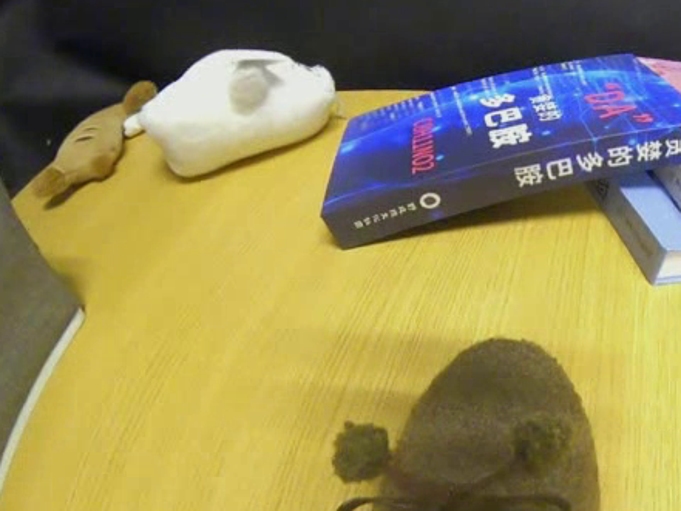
[INFO] point x=417, y=362 range from camera: 27.7 cm.
[INFO] point x=187, y=491 range from camera: 25.0 cm.
[INFO] point x=531, y=34 range from camera: 57.5 cm.
[INFO] point x=584, y=20 range from camera: 53.6 cm.
[INFO] point x=343, y=363 range from camera: 28.9 cm.
[INFO] point x=422, y=352 range from camera: 28.2 cm.
[INFO] range point x=355, y=193 to point x=417, y=362: 14.4 cm.
